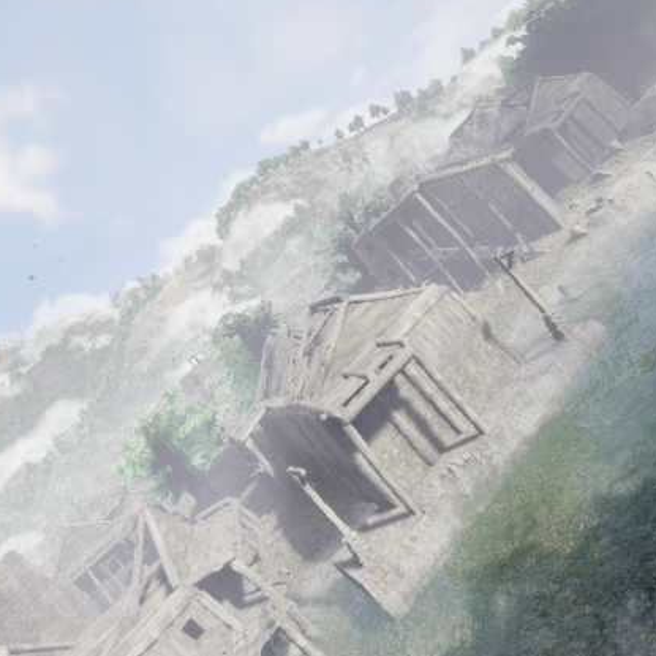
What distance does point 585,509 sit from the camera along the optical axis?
1614 cm

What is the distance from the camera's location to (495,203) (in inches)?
1503

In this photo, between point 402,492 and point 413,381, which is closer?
point 402,492

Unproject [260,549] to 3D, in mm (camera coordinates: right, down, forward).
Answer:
(-3622, 11543, 25833)

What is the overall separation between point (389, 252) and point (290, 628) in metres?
28.4

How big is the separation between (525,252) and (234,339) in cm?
2357

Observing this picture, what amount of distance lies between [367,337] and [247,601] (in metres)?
13.6

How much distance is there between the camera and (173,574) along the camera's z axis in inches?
835

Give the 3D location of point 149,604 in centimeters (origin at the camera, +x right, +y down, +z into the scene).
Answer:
(-841, 1296, 2272)

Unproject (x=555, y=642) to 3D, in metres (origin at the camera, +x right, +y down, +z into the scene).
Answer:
(5.64, 7.92, 13.06)

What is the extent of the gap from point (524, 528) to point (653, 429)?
17.0 feet

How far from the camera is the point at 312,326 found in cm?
2665

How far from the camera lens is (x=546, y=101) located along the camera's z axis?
4476cm

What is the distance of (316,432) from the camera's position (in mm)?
24634

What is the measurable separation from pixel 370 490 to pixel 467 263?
22.9m

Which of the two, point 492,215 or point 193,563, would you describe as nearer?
point 193,563

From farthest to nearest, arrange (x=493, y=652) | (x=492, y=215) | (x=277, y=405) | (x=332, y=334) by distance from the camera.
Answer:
(x=492, y=215), (x=277, y=405), (x=332, y=334), (x=493, y=652)

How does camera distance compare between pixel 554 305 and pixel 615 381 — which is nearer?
pixel 615 381

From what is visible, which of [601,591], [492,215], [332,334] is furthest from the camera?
[492,215]

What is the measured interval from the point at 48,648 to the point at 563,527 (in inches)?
1037

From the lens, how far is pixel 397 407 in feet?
78.0

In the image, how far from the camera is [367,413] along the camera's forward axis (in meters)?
23.3

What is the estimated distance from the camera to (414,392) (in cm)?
2422
